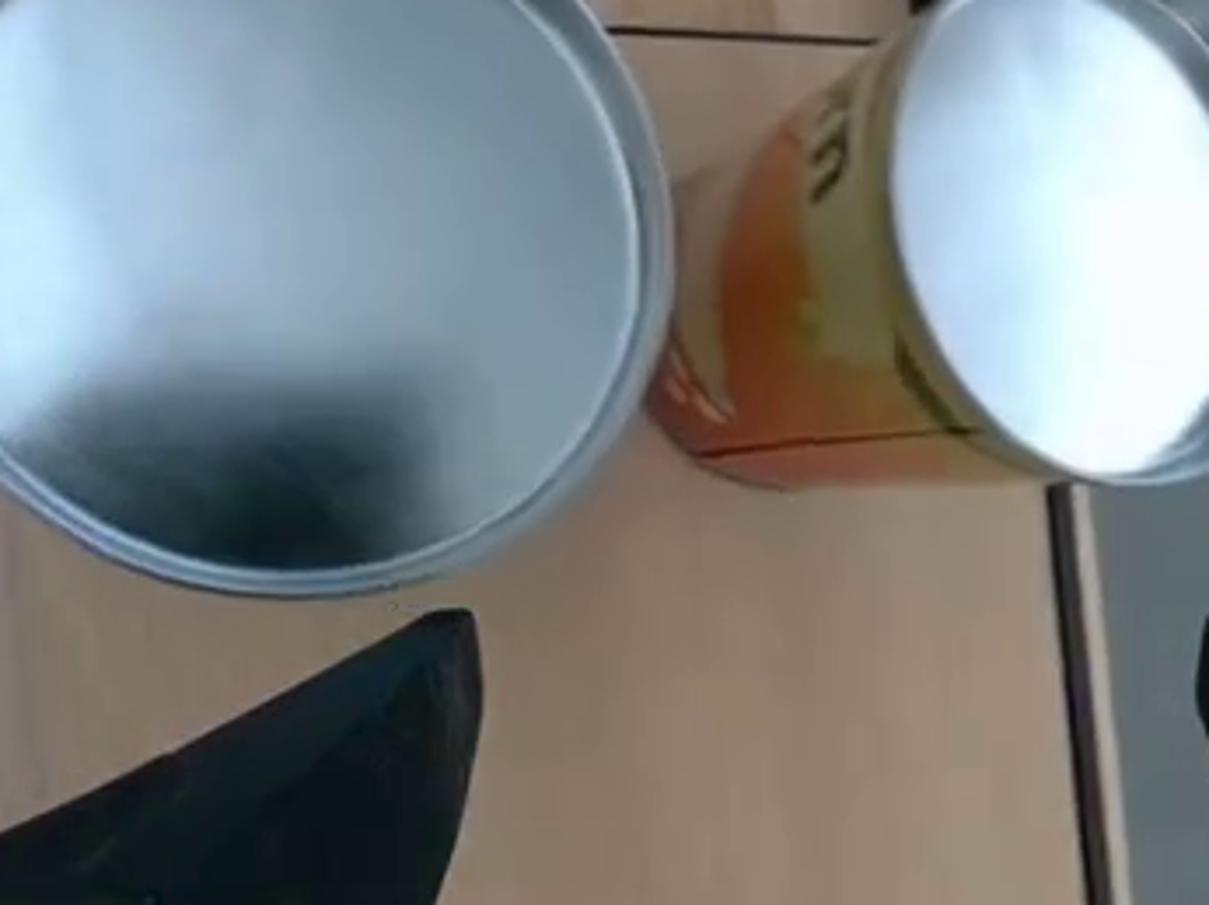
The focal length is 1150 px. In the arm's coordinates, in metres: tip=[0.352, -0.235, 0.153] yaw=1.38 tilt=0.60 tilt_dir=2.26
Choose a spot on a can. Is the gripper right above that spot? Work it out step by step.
Can: pixel (1004, 295)
Going straight down, the gripper lands at: (558, 607)
Offset right in the picture ≈ 0.026 m
Offset up in the picture ≈ 0.041 m
Picture right, in the arm's axes = (cos(yaw), sin(yaw)) = (cos(1.38), sin(1.38)) = (0.190, 0.982)
Picture up, in the arm's axes = (-sin(yaw), cos(yaw)) = (-0.982, 0.190)
Move = offset right × picture right + offset up × picture up = 0.026 × (0.190, 0.982) + 0.041 × (-0.982, 0.190) = (-0.035, 0.033) m
New position = tip + move = (0.352, -0.235) + (-0.035, 0.033) = (0.317, -0.202) m
Length of the move = √((-0.035)² + 0.033²) = 0.048 m
Lined up (within 0.02 m)? 0.048 ≥ 0.02, so no
